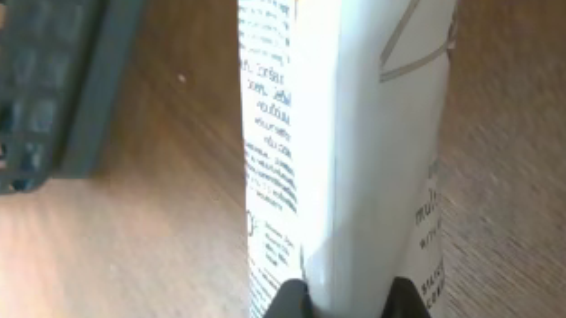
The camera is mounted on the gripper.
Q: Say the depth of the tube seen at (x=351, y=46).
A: The tube seen at (x=351, y=46) lies at roughly 8 cm from the camera.
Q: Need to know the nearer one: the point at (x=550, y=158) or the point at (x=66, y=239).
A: Of the point at (x=550, y=158) and the point at (x=66, y=239), the lower depth value goes to the point at (x=550, y=158).
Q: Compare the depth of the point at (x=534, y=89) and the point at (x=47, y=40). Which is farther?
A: In this photo, of the point at (x=534, y=89) and the point at (x=47, y=40), the more distant one is the point at (x=47, y=40).
